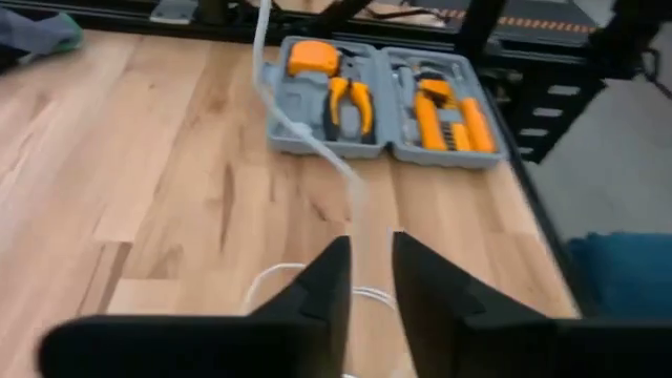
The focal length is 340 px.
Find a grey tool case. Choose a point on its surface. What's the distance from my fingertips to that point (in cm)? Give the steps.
Where the fingertips would meet: at (370, 251), depth ~ 11.0 cm
Grey tool case: at (299, 90), depth ~ 40.0 cm
Forward = object depth - fingertip depth = 40.0 - 11.0 = 29.0 cm
Right of the fingertips ~ -5.6 cm
Down from the fingertips ~ -13.8 cm
Total distance = sqrt(forward**2 + right**2 + down**2) = sqrt(29.0**2 + (-5.6)**2 + (-13.8)**2) = 32.6 cm
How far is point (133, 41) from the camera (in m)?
0.44
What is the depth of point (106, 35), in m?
0.45
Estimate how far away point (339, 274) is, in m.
0.07
